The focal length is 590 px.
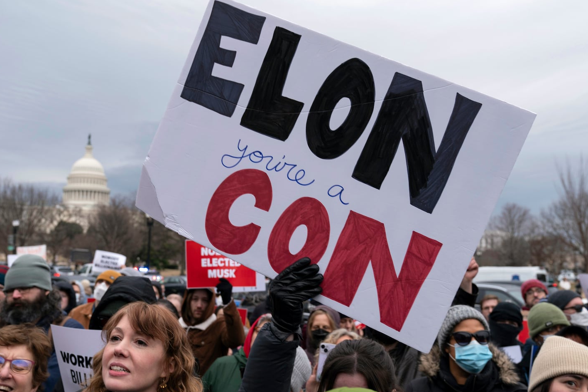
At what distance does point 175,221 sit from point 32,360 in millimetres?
1347

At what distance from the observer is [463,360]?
3.66 metres

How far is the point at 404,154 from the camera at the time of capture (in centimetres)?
265

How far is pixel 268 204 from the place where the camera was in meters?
2.64

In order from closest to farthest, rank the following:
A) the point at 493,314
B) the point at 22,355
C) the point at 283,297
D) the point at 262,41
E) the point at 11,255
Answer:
the point at 283,297 → the point at 262,41 → the point at 22,355 → the point at 493,314 → the point at 11,255

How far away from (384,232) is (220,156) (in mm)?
813

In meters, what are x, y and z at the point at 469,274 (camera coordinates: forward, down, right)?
(4.51, 0.59, 1.32)

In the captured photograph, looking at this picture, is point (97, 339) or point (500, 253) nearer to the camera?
point (97, 339)

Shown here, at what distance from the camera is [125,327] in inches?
104

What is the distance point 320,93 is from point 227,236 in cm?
77

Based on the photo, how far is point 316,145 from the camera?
267 centimetres

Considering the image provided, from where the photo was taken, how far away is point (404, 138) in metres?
2.65

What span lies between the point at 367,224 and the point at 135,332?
1.13 meters

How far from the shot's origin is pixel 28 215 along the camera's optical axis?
2071 inches

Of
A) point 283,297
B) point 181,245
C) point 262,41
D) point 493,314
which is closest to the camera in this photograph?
point 283,297

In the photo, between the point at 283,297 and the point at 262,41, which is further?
the point at 262,41

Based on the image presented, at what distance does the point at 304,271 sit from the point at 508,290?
13536 mm

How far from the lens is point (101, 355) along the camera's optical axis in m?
2.79

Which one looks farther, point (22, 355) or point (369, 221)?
point (22, 355)

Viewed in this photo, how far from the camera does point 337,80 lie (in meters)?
2.69

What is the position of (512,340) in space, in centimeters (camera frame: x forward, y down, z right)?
(622, 150, 226)

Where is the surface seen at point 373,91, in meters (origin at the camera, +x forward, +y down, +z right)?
(2.66, -0.47, 0.36)

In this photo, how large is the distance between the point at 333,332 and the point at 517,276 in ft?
75.0
